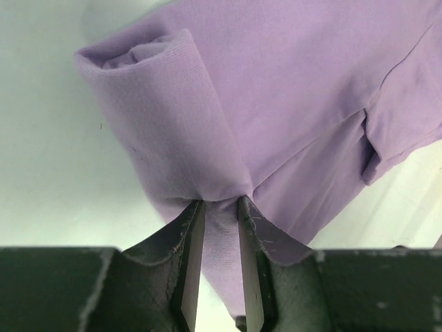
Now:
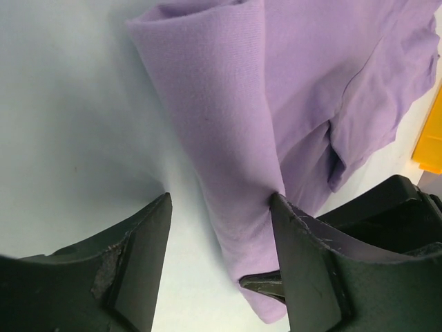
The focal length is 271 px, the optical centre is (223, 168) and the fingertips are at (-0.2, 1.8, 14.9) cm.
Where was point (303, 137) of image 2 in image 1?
[335, 125]
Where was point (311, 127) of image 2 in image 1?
[344, 116]
